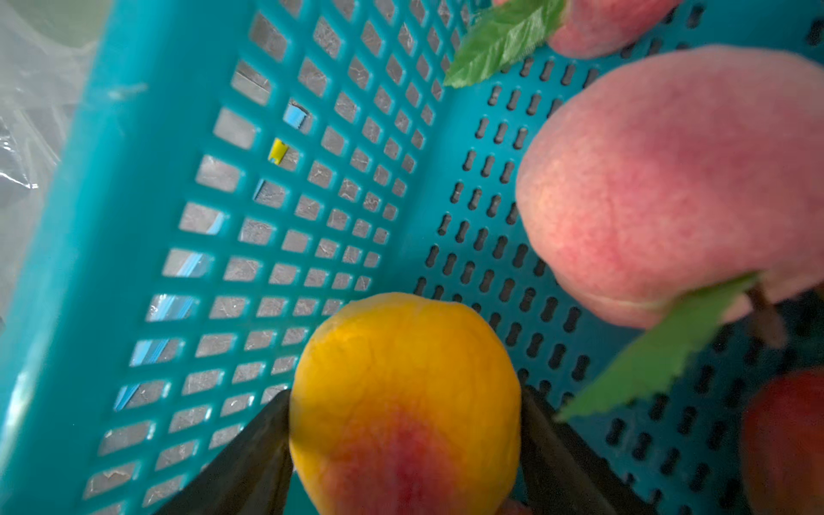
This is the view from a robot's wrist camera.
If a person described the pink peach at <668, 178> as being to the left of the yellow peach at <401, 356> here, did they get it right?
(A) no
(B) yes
A
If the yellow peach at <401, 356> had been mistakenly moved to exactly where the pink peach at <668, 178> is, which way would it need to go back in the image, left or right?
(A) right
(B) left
B
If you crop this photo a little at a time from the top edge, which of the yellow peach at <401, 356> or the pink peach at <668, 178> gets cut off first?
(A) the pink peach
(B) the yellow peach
A
